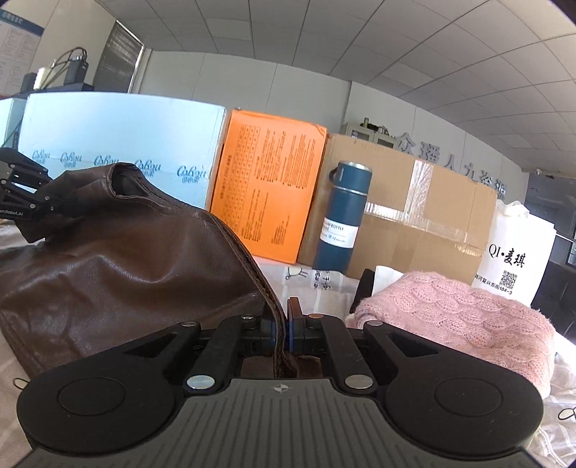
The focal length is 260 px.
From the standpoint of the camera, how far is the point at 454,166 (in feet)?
12.183

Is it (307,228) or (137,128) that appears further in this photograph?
(307,228)

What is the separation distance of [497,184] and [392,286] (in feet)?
17.750

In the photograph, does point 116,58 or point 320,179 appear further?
point 116,58

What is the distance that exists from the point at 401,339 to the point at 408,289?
20.3cm

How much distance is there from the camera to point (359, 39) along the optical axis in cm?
224.6

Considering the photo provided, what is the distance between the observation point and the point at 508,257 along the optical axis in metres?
0.485

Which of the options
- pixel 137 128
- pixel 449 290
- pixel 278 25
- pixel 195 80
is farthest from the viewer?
pixel 195 80

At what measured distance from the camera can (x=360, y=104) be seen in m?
3.484

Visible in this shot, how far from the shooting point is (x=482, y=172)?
145.99 inches

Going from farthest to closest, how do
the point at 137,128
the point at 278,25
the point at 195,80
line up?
the point at 195,80
the point at 278,25
the point at 137,128

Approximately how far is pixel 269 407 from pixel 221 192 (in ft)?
1.652

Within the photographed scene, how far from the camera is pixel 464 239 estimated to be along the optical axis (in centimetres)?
47.7

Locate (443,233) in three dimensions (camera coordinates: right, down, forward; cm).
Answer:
(34.1, -1.4, 48.5)

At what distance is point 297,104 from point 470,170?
3.181 meters

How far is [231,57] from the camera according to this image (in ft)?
10.808

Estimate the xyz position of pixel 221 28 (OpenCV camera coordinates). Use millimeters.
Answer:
(-725, -2657, 2551)

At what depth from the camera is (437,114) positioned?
11.492 ft

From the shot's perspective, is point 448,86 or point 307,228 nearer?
point 307,228

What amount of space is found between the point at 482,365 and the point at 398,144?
401.9 cm

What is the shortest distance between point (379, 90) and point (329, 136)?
3.958m

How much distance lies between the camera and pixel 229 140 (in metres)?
0.497

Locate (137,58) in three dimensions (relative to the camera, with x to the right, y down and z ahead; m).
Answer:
(-2.150, -2.758, 2.979)
